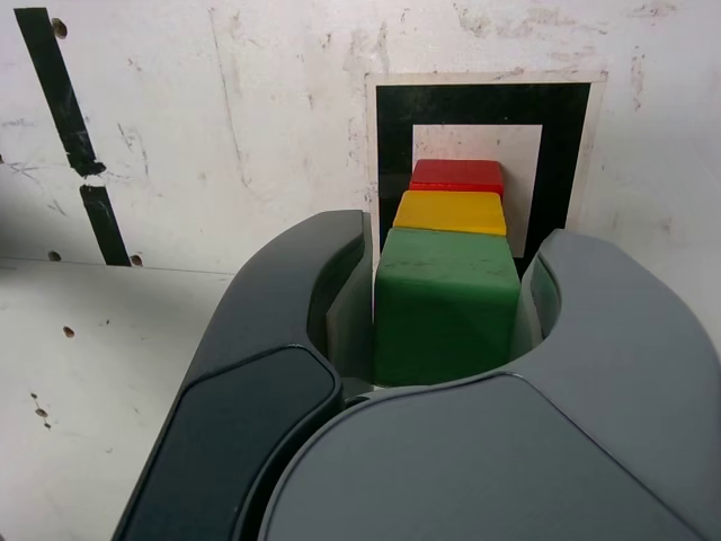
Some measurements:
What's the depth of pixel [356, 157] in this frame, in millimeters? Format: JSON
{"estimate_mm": 232}
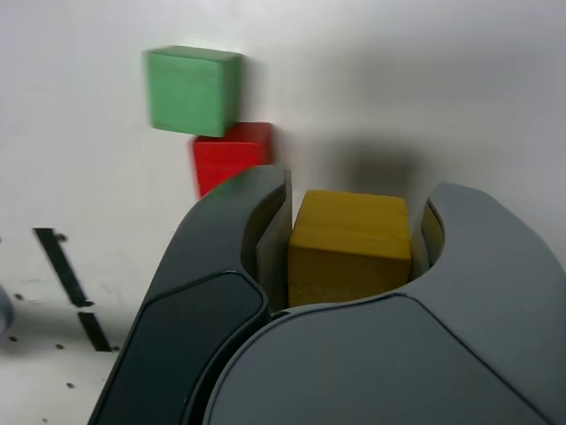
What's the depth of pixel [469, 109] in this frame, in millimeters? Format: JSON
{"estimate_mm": 202}
